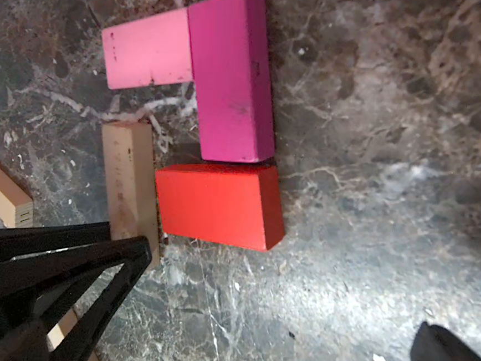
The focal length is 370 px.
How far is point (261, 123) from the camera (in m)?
0.145
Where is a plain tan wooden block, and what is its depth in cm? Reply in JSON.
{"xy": [125, 138], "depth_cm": 19.4}
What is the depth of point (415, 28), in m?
0.116
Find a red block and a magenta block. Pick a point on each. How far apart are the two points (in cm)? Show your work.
Red block: pixel (221, 202), depth ~ 15.7 cm
Magenta block: pixel (228, 20), depth ~ 14.1 cm
Difference in the image plane ~ 6.7 cm
Depth difference = 15.7 - 14.1 = 1.6 cm
Total distance = sqrt(difference in the image plane**2 + depth difference**2) = sqrt(6.7**2 + 1.6**2) = 6.9 cm
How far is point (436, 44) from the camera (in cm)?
11.4
